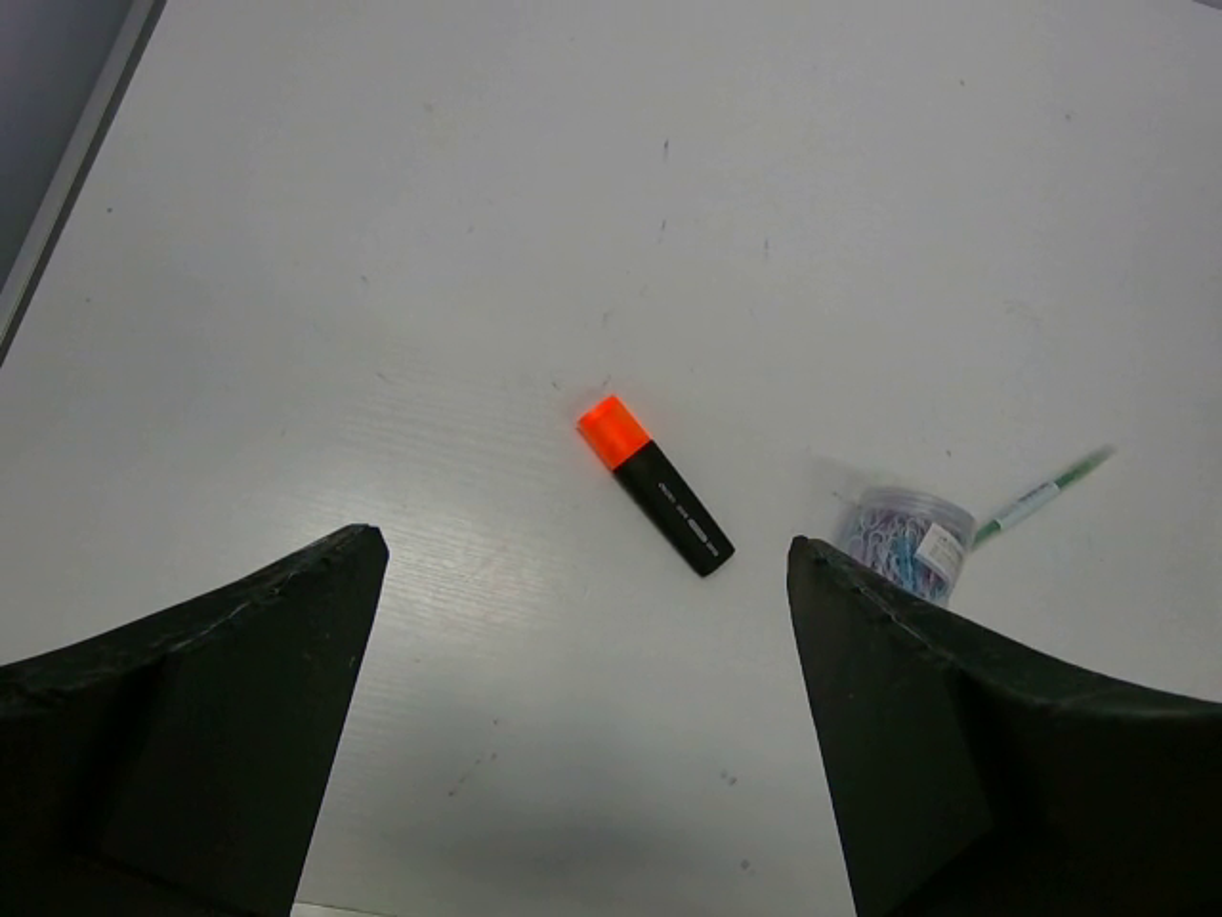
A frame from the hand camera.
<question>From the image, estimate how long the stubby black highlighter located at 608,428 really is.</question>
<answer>0.101 m</answer>
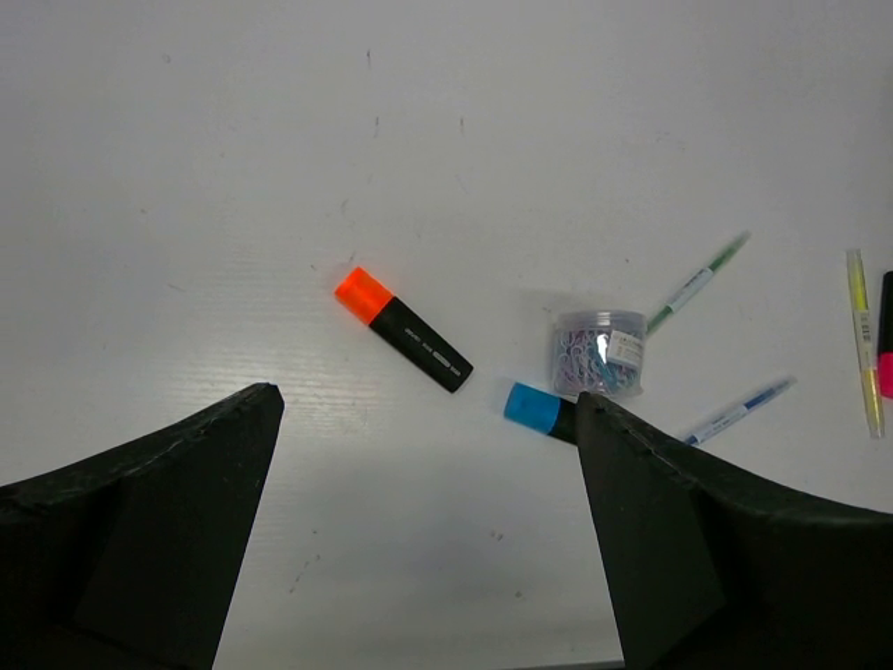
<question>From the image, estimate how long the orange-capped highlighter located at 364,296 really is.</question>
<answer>0.103 m</answer>
